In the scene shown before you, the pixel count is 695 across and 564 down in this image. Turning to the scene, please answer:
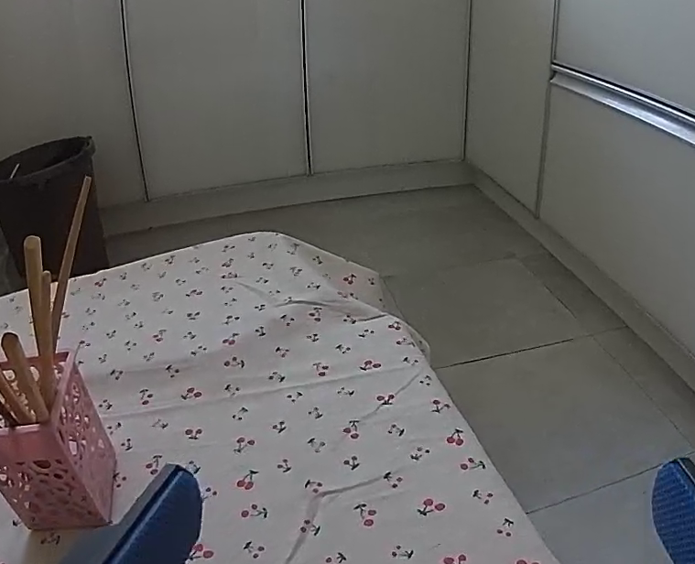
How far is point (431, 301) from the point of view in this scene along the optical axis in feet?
3.370

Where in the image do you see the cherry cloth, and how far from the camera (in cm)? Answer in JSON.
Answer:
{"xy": [365, 534], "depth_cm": 32.6}

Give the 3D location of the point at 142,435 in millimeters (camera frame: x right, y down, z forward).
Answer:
(-163, 116, 410)

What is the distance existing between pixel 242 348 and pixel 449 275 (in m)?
0.689

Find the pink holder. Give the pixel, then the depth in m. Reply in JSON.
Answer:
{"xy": [49, 456], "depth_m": 0.296}

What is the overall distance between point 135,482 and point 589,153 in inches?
33.52

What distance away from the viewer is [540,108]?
102.0cm

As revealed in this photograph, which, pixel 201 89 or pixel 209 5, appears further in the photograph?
pixel 201 89

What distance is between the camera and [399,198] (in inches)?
56.74

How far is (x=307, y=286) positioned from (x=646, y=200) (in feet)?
1.759

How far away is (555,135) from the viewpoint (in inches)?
38.87

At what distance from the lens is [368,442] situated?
393mm

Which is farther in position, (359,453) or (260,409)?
(260,409)

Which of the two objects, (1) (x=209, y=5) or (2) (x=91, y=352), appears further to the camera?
(1) (x=209, y=5)

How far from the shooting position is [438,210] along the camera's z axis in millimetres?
1366

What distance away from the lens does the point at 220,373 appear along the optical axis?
0.465 metres

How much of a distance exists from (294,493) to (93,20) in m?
1.140

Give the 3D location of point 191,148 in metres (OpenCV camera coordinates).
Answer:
(-0.371, -0.313, 1.274)

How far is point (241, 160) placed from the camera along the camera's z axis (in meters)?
1.319
